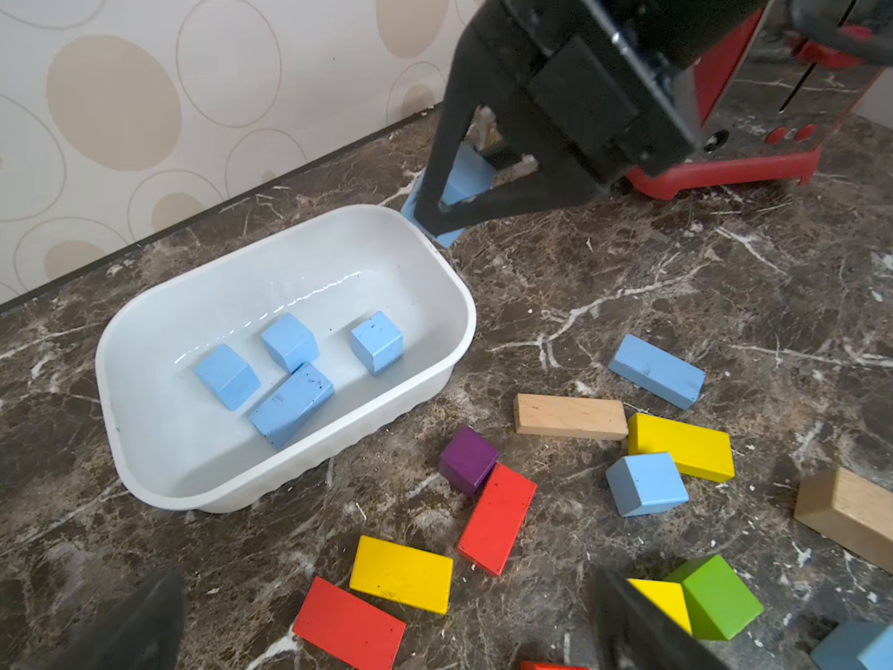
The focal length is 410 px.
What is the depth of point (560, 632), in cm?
24.1
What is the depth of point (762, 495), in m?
0.275
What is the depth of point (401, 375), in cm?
32.6
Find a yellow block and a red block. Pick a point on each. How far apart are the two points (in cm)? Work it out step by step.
Yellow block: pixel (402, 574), depth: about 24.6 cm
Red block: pixel (349, 628), depth: about 23.3 cm
Difference in the image plane: about 3.8 cm
Depth difference = 24.6 - 23.3 = 1.3 cm
Straight-line distance = sqrt(difference in the image plane^2 + depth difference^2) = sqrt(3.8^2 + 1.3^2) = 4.0 cm
